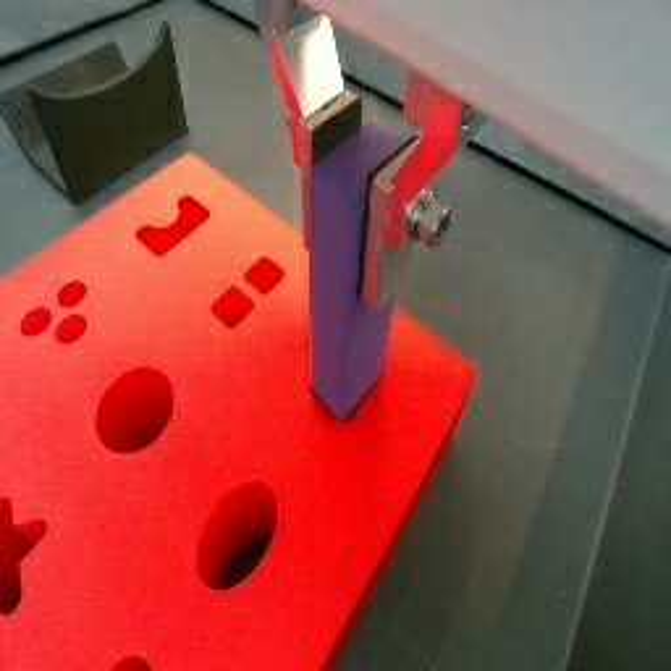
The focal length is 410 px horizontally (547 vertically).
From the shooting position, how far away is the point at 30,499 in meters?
0.168

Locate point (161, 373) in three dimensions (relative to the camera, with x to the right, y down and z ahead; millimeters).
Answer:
(-82, 13, 202)

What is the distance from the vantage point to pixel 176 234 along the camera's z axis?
0.260 meters

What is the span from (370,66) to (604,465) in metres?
0.371

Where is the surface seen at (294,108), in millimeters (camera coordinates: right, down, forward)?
(-10, -53, 127)

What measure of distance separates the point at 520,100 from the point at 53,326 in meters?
0.228

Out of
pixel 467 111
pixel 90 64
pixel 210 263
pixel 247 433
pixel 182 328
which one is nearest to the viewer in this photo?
pixel 467 111

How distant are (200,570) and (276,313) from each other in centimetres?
10.2

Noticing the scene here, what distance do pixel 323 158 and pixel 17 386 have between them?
170 millimetres

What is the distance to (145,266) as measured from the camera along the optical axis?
0.236m

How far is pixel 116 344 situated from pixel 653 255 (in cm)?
39.8

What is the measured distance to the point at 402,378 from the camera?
0.205 meters

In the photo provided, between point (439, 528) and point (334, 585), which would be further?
point (439, 528)

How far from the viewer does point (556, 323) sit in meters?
0.292

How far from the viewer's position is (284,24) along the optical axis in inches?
4.52

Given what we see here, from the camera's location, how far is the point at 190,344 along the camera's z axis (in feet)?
0.688

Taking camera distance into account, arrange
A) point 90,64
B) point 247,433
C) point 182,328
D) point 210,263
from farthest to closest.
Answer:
point 90,64 → point 210,263 → point 182,328 → point 247,433

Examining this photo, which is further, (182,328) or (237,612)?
(182,328)

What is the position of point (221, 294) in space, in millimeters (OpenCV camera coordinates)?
(-59, -18, 227)

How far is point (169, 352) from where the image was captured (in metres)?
0.207

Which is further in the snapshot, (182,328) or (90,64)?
(90,64)

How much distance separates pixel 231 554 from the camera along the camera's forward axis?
191 mm

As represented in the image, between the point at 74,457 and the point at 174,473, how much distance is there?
1.76 inches
